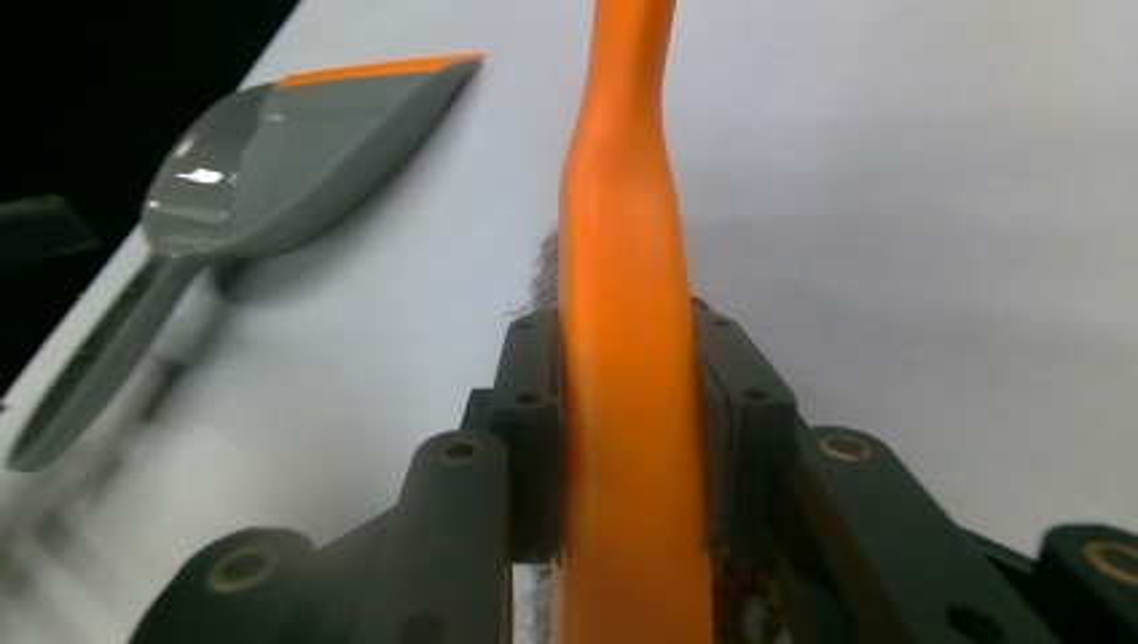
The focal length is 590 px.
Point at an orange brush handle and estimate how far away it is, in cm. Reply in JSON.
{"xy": [634, 570], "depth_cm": 7.2}
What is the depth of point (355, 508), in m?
0.19
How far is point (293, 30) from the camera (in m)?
0.43
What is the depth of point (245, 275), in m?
0.30
